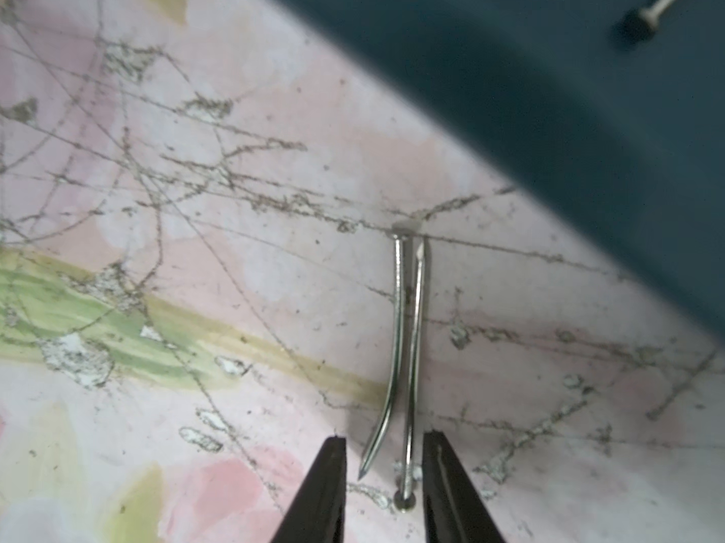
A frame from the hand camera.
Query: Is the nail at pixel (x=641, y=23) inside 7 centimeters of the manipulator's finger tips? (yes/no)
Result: No
